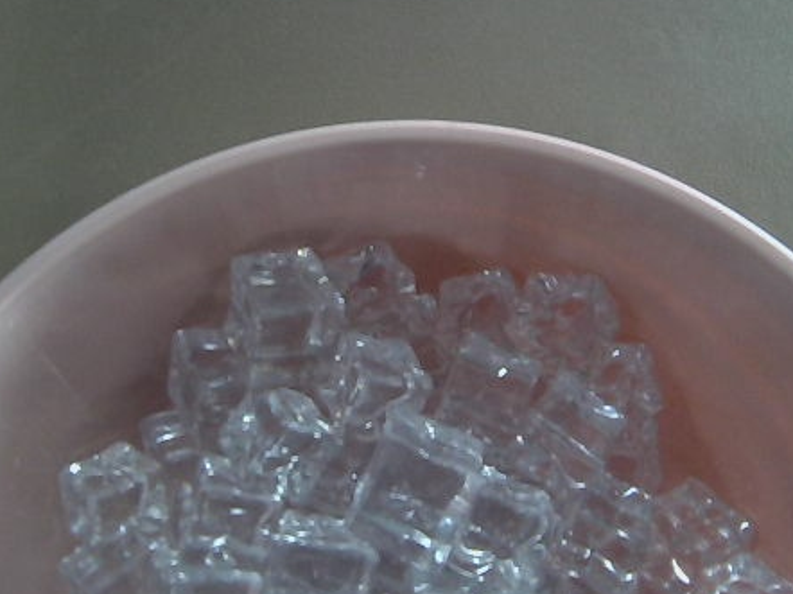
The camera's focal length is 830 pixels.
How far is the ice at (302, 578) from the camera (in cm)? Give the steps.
True span ≈ 2.3 cm
Edges: (266, 573), (369, 589)
Span in the image = √((369 − 266)² + (589 − 573)²) = 104 px
Distance = focal length × true span ÷ span in the image = 830 × 2.3 ÷ 104 = 18.4 cm
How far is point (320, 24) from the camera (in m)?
0.247
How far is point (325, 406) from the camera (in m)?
0.191
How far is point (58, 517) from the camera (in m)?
0.191
